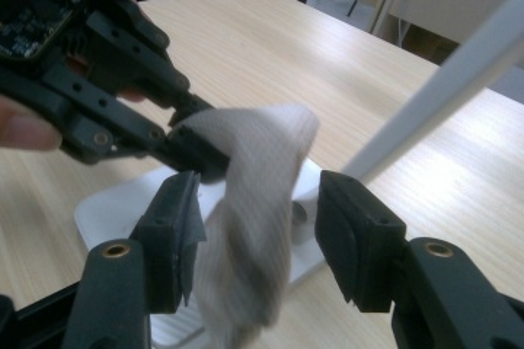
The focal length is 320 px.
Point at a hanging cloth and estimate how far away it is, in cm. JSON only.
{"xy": [256, 167], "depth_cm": 12.0}
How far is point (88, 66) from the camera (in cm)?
14.7
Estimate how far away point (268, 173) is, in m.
0.12
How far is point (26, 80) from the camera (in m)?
0.11
